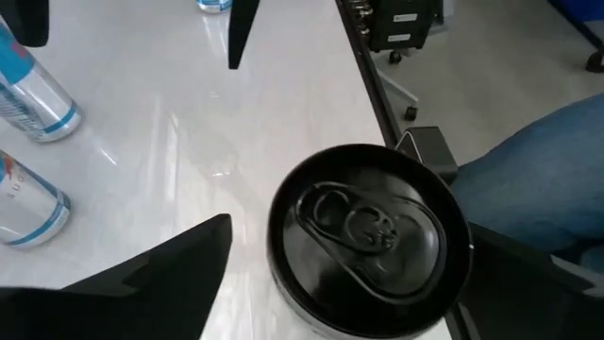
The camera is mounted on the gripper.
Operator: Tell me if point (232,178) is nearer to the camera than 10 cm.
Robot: no
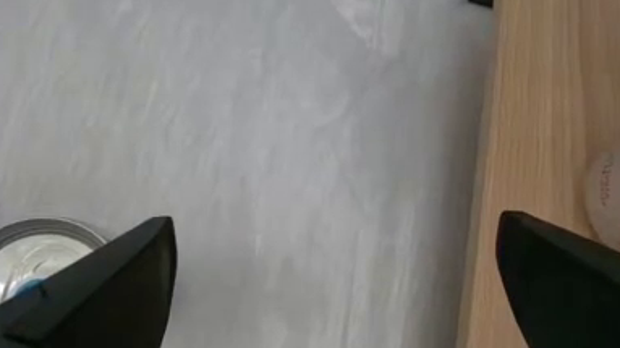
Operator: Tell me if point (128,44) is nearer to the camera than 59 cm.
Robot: yes
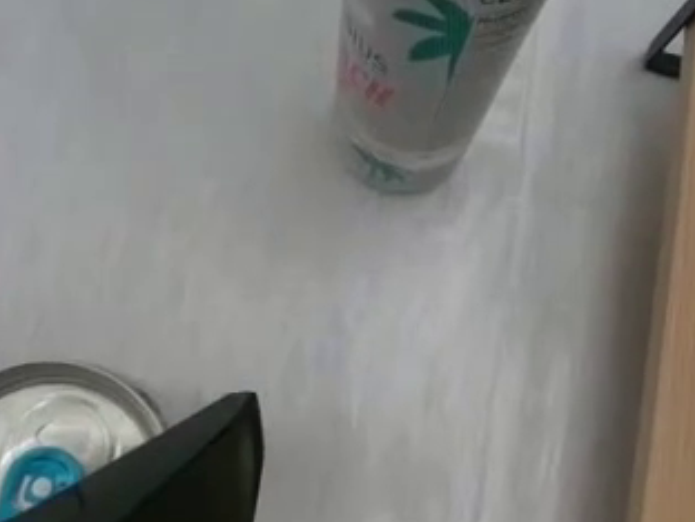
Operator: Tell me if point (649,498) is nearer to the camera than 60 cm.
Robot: yes
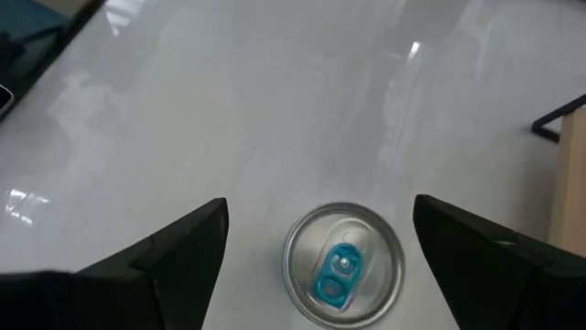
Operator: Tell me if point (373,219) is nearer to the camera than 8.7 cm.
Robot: no
